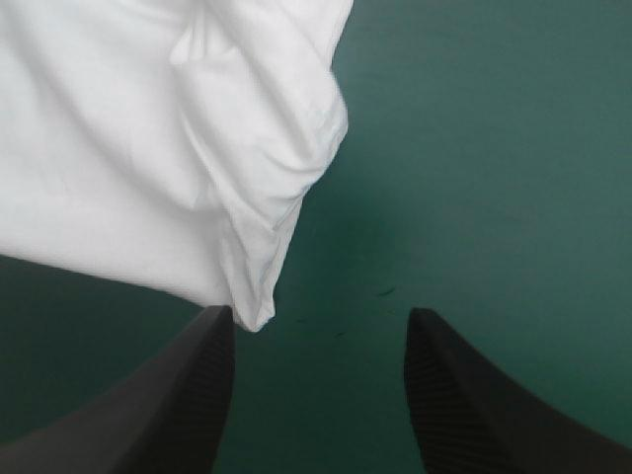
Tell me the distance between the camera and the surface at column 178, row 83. 20.8 cm
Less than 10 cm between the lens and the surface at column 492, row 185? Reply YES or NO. NO
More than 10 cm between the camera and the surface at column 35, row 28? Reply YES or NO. YES
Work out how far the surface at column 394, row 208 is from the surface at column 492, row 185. 4.6 cm
